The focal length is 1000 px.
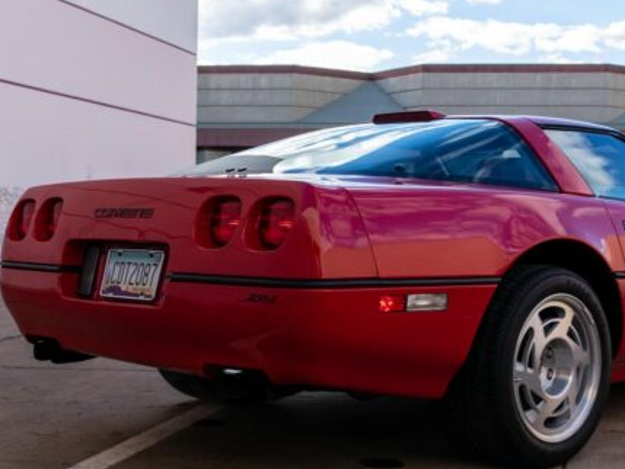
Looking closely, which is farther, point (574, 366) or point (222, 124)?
point (222, 124)

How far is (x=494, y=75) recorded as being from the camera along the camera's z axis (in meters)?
46.1

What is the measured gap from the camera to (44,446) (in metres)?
4.09

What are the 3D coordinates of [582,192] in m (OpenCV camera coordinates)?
(1.09, -0.17, 3.92)

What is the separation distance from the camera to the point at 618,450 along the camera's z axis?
3.83 m

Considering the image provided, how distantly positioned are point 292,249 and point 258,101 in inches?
1756

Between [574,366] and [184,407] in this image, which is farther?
[184,407]

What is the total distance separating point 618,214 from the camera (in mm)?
3972

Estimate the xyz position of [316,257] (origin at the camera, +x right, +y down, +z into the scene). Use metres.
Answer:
(0.02, 0.07, 3.00)

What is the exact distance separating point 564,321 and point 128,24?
1249 centimetres

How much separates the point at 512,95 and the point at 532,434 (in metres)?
43.8

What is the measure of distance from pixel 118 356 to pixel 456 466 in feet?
4.18

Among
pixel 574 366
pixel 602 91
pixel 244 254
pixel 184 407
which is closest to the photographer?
pixel 244 254

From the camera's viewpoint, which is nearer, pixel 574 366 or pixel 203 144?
pixel 574 366

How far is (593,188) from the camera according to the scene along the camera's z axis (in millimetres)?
4025

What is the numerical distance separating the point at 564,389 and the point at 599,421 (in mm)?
522

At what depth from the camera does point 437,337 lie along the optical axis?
10.6 feet

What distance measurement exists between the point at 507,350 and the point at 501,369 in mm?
68

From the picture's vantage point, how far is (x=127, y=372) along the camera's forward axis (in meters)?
5.76

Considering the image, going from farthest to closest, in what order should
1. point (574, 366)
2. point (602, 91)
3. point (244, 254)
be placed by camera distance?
point (602, 91)
point (574, 366)
point (244, 254)

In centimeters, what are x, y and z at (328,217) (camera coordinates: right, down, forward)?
(5, -5, 304)

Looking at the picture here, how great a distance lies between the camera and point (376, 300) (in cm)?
311

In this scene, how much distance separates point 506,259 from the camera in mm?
3424
